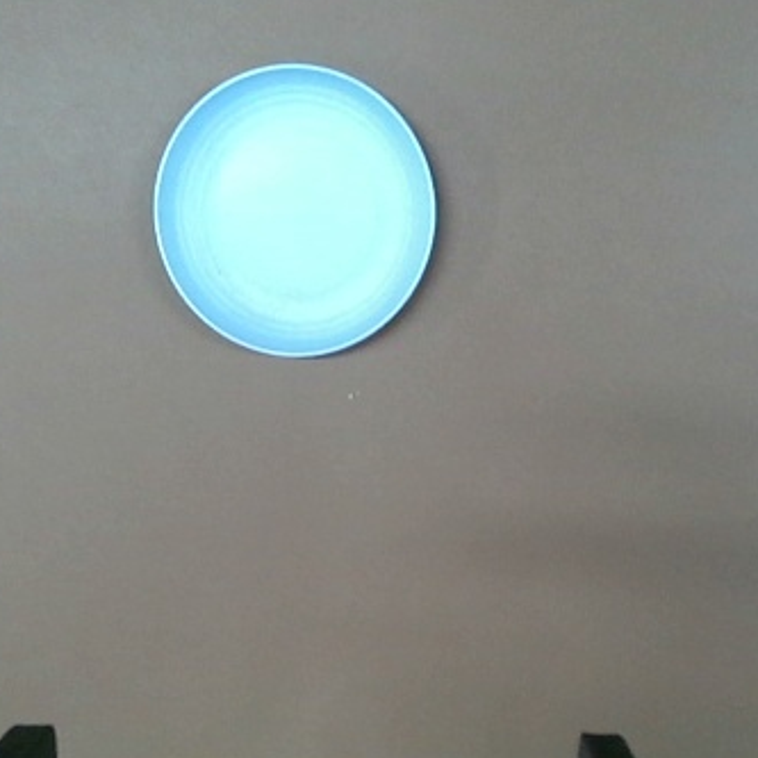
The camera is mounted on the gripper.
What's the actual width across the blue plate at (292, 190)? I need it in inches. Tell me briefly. Close to 7.8 in.
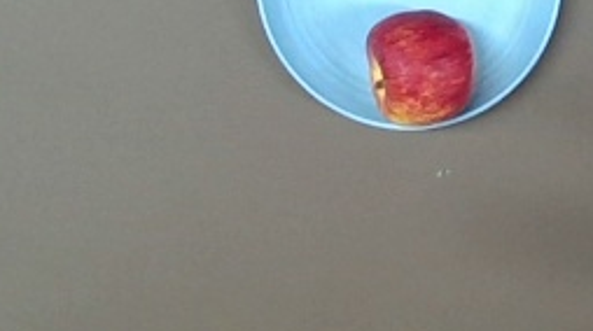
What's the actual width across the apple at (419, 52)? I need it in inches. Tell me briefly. Close to 2.4 in.
